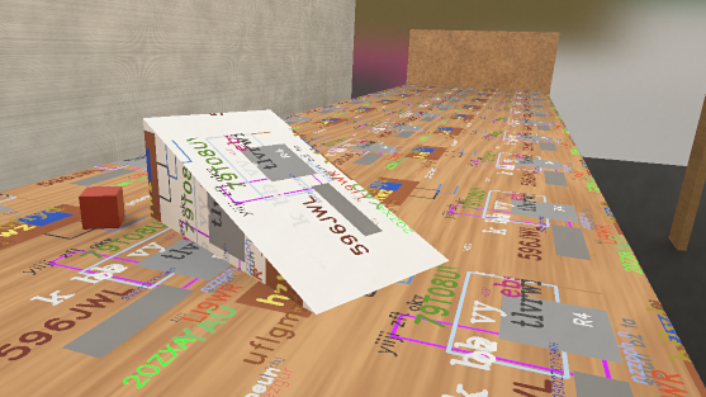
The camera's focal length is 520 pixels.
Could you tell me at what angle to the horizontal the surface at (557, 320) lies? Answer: 0°
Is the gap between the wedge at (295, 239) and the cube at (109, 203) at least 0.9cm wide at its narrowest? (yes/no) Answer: yes
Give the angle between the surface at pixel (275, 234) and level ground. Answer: 21°
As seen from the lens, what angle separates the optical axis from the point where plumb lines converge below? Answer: 74°
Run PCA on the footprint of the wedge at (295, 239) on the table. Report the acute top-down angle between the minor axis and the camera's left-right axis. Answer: 45°
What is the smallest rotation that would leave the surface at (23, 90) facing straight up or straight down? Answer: 90°
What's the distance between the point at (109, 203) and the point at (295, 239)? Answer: 14.7cm
